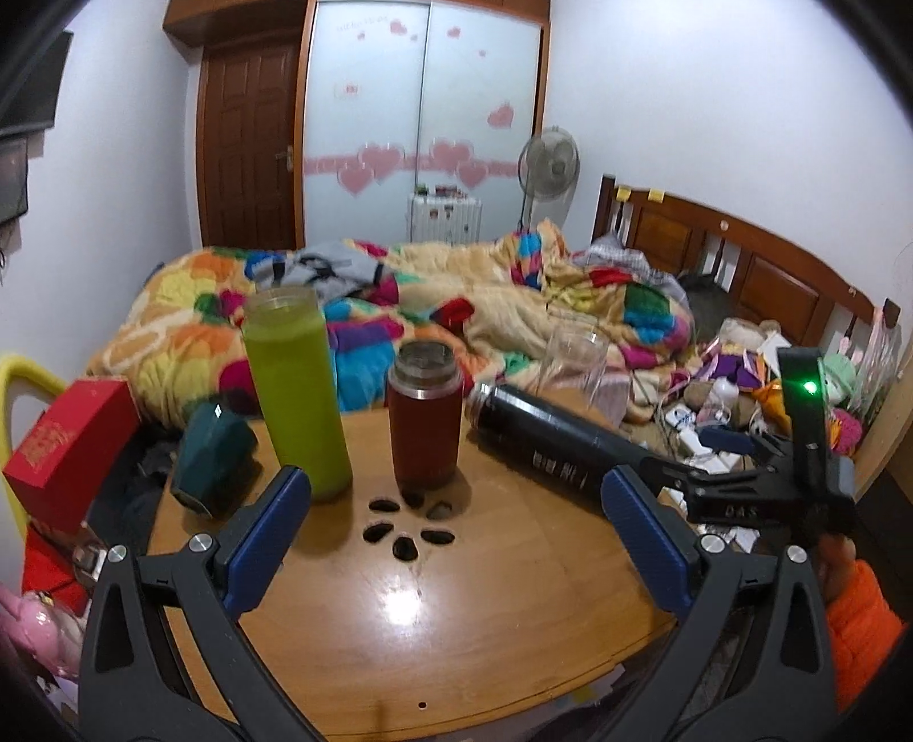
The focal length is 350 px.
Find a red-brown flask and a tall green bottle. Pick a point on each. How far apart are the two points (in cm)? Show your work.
Red-brown flask: at (425, 422), depth: about 26.8 cm
Tall green bottle: at (297, 393), depth: about 22.6 cm
Difference across the image: about 9.0 cm
Depth difference = 26.8 - 22.6 = 4.2 cm
Straight-line distance = sqrt(difference across the image^2 + depth difference^2) = sqrt(9.0^2 + 4.2^2) = 9.9 cm
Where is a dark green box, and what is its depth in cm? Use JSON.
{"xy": [210, 456], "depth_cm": 24.0}
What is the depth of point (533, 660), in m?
0.174
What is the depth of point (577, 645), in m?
0.182
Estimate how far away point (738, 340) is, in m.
0.820
